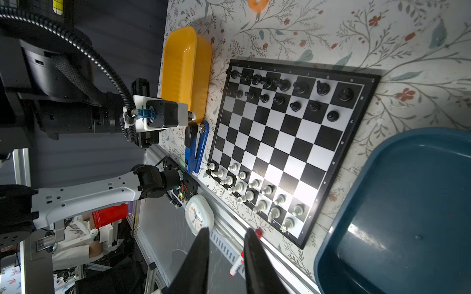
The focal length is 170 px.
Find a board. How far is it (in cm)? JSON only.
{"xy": [288, 147], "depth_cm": 30.5}
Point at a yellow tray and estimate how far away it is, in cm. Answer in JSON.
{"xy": [187, 50], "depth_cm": 52.0}
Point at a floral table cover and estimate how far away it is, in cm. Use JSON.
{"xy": [406, 40], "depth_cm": 21.2}
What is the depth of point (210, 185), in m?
0.481
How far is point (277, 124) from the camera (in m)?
0.318
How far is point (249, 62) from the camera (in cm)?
35.4
